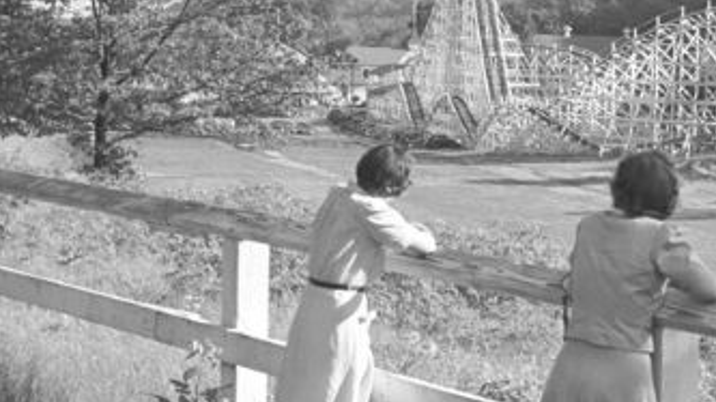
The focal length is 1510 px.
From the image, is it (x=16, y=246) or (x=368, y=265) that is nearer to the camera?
(x=368, y=265)

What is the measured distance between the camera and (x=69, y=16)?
22941 mm

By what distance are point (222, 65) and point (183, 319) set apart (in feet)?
64.7

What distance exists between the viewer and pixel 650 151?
3871 mm

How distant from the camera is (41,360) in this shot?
6.59 metres

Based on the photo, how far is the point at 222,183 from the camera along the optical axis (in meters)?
28.3

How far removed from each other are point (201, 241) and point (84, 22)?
23.7 feet

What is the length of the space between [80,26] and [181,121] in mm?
2603

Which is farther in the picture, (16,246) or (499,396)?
(16,246)

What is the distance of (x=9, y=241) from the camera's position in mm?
15440

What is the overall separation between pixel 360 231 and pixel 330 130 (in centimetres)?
2543

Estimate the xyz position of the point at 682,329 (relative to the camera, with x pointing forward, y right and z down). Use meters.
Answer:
(3.73, 0.81, 0.32)

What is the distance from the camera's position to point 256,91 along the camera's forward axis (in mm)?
25034

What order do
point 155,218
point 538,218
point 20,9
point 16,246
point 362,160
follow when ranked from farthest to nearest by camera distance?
point 538,218 → point 20,9 → point 16,246 → point 155,218 → point 362,160

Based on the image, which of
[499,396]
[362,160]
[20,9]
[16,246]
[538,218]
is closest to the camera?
[362,160]

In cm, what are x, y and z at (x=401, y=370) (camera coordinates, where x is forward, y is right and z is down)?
(917, 26, 103)

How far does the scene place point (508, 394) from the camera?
695cm

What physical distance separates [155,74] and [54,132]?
187 cm

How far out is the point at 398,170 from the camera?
4624mm

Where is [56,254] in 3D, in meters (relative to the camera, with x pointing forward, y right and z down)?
(15.08, -2.92, 0.52)

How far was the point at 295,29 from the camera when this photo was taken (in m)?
25.6

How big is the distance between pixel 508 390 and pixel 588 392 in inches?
129

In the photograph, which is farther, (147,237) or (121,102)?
(121,102)
